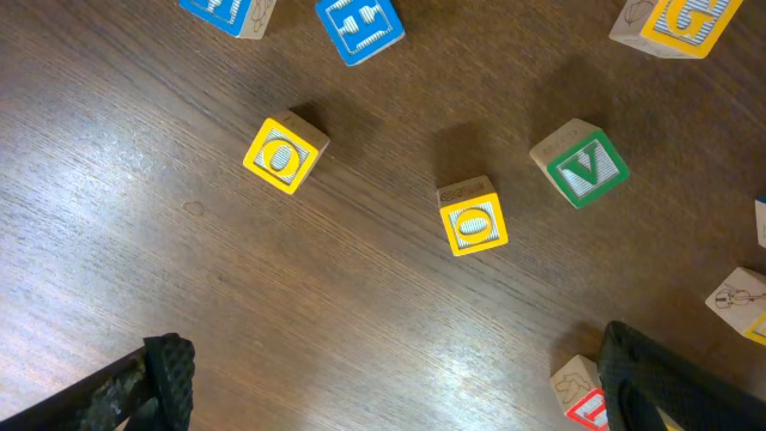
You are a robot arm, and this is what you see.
1. I need the distance from the fingertips to the cube located at [469, 202]. I need it in mm. Number only.
120
